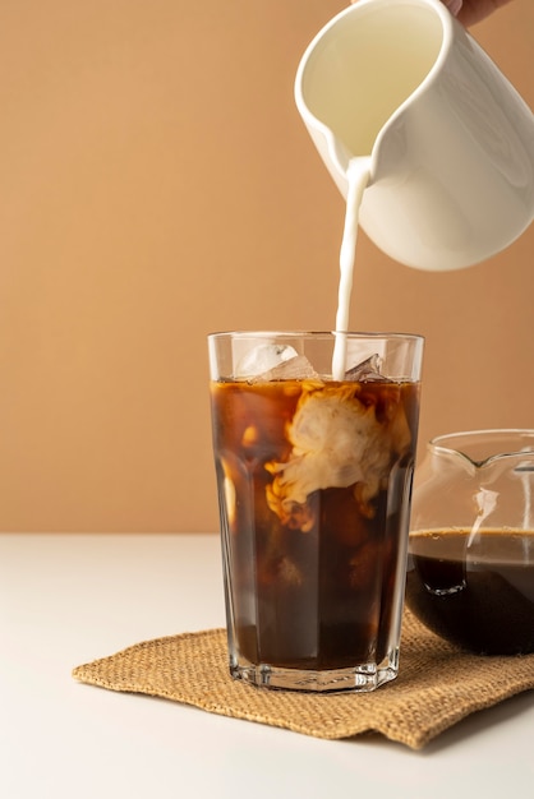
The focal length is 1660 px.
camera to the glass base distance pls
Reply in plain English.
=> About 678 mm.
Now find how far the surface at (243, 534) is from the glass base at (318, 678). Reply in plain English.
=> My estimate is 68 mm.
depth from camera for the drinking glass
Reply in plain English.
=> Approximately 679 mm.
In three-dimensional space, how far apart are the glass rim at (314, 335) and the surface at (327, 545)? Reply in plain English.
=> Best guess: 87 mm.
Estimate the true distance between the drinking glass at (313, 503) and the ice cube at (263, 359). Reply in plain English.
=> They're about 62 mm apart.
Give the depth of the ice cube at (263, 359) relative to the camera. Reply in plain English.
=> 682 mm from the camera.
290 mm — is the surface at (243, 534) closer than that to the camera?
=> No.
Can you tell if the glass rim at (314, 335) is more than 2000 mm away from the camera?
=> No.
